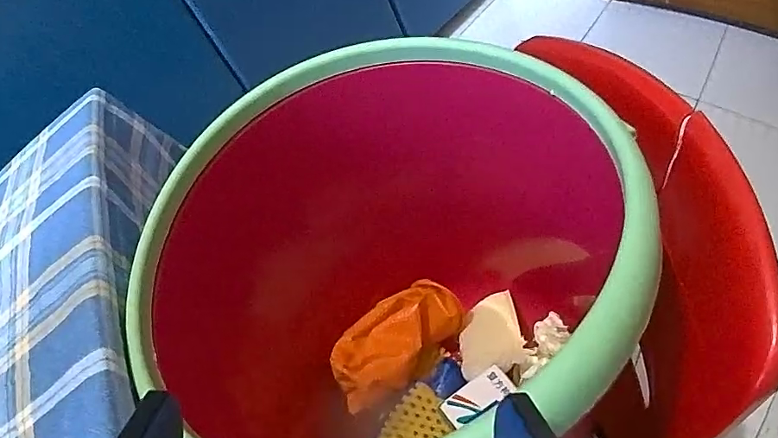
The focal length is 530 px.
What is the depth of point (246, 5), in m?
0.819
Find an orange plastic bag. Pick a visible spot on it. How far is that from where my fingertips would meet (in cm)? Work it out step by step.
Where the fingertips would meet: pixel (346, 407), depth ≈ 12.9 cm
Orange plastic bag: pixel (395, 342), depth ≈ 39.6 cm
Ahead = object depth - fingertip depth = 39.6 - 12.9 = 26.7 cm
Right of the fingertips ≈ 3.9 cm
Down from the fingertips ≈ 2.5 cm
Total distance = sqrt(ahead^2 + right^2 + down^2) = sqrt(26.7^2 + 3.9^2 + 2.5^2) = 27.1 cm
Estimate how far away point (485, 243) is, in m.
0.370
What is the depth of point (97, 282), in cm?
24.6
